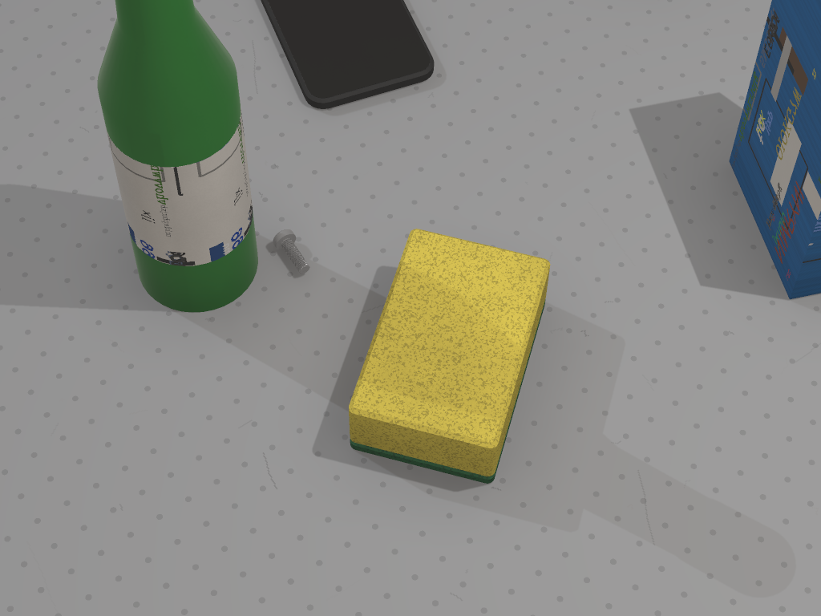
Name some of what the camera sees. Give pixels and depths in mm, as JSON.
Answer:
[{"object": "sponge", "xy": [449, 355], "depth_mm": 775}]

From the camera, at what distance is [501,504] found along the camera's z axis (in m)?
0.774

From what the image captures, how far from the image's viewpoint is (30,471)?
0.782 m

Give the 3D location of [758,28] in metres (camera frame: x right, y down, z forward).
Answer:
(0.192, -0.154, 0.936)

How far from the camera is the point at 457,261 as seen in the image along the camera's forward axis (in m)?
0.804

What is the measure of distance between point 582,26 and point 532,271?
0.197m

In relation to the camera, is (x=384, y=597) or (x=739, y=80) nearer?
(x=384, y=597)

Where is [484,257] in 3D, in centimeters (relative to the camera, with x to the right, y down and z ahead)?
(3.5, -2.4, 80.5)

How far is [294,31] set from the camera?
921 mm

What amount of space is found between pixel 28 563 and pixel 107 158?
0.754ft

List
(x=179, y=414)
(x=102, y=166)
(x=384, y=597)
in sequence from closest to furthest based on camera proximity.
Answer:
1. (x=384, y=597)
2. (x=179, y=414)
3. (x=102, y=166)

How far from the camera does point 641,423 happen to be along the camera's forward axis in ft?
2.619

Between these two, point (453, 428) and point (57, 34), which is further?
point (57, 34)

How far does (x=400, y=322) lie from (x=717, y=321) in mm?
162

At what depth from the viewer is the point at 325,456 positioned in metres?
0.787

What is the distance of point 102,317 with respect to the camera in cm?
82.8

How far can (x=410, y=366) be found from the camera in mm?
771

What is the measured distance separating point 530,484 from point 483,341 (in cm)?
6.9
